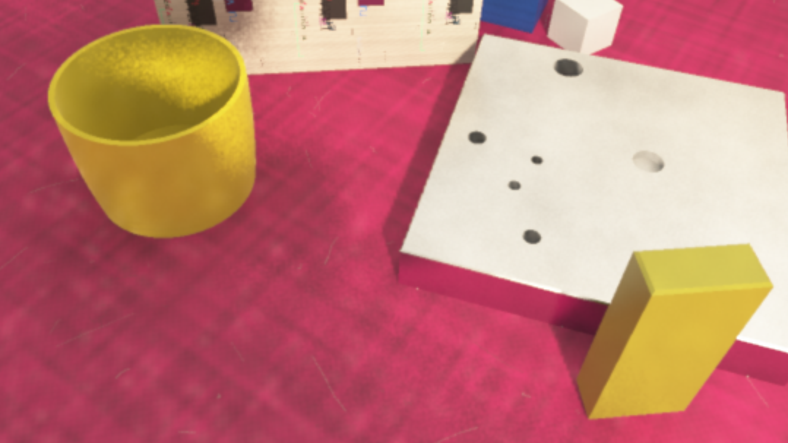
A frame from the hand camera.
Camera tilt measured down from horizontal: 50 deg
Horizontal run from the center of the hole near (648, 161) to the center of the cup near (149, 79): 168 mm
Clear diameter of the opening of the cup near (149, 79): 58 mm
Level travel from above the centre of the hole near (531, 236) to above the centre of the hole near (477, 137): 48 mm
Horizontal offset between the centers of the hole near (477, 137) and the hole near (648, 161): 60 mm
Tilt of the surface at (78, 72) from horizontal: 90 deg
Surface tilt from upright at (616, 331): 0 deg
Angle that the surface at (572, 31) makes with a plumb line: 0 deg
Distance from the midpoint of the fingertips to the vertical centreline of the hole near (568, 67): 211 mm
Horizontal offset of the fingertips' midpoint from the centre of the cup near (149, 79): 159 mm
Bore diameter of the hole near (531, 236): 6 mm
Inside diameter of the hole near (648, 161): 11 mm
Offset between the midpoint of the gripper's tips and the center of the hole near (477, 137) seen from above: 158 mm
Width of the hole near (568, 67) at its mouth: 12 mm
